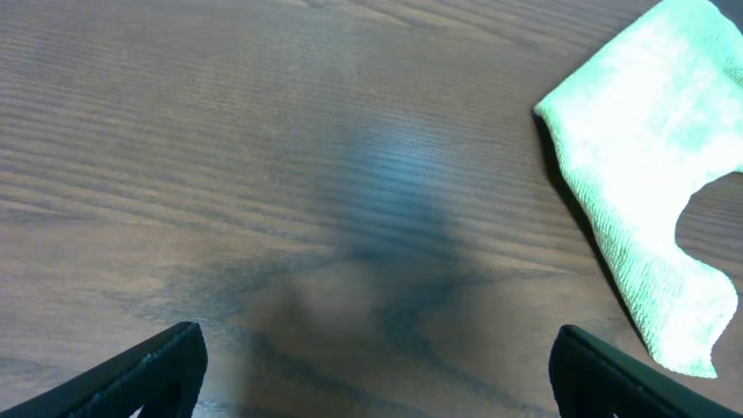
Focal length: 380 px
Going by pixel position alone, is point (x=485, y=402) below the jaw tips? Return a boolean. True.
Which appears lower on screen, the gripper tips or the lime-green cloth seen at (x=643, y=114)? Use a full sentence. In the 2D image, the gripper tips appear lower than the lime-green cloth seen at (x=643, y=114).
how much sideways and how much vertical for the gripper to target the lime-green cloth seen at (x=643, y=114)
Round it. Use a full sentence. The end effector points straight at the lime-green cloth after shifting 19 centimeters to the right and 2 centimeters up.
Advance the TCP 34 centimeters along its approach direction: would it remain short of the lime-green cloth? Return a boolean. false
